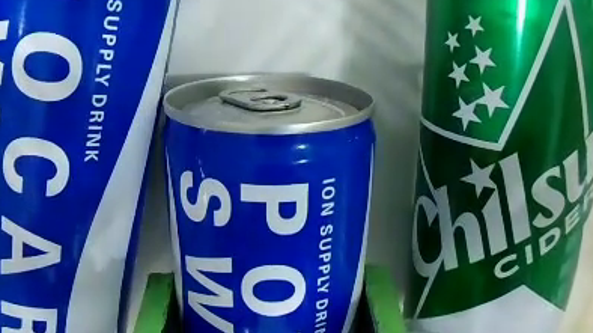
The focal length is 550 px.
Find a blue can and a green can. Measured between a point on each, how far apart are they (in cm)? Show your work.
Blue can: pixel (270, 262), depth ≈ 11.3 cm
Green can: pixel (509, 127), depth ≈ 11.6 cm
Difference in the image plane ≈ 6.1 cm
Depth difference = 11.6 − 11.3 = 0.3 cm
Distance = √(difference in the image plane² + depth difference²) = √(6.1² + 0.3²) = 6.1 cm
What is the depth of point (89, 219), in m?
0.115
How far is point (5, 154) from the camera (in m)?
0.106
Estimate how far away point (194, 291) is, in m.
0.122
